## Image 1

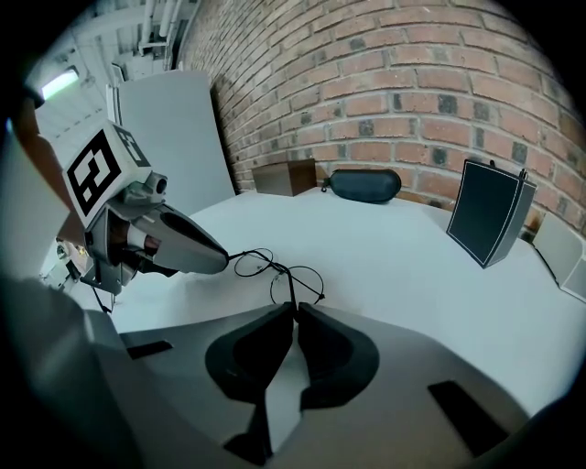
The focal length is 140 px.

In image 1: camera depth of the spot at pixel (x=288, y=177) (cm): 36.8
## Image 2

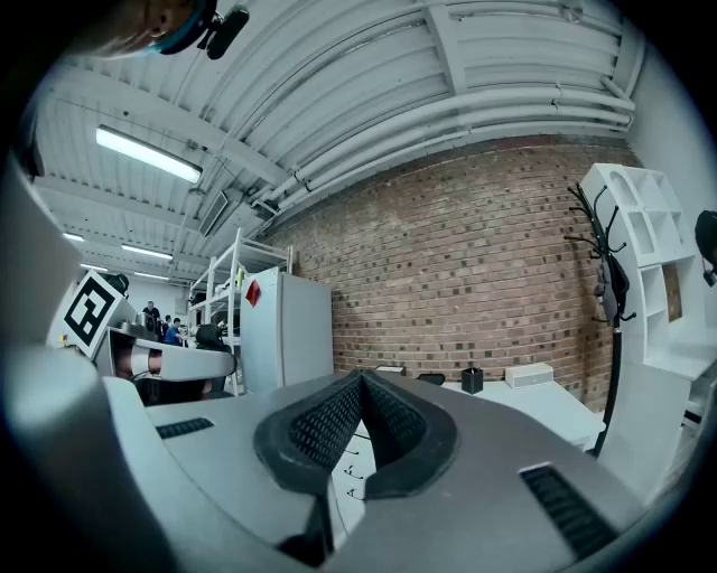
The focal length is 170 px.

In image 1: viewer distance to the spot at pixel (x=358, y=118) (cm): 26.9
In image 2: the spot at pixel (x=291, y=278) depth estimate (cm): 106.0
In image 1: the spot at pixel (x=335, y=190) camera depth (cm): 32.5
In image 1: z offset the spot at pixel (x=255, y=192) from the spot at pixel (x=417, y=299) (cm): 43.2
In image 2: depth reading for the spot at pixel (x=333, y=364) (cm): 139.2
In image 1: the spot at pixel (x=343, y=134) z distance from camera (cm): 31.6
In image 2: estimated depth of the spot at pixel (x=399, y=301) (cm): 119.1
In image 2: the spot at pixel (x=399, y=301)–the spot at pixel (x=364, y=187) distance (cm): 113.9
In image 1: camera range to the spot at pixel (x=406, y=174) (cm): 26.5
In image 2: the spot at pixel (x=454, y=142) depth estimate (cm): 108.5
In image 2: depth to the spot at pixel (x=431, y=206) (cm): 115.8
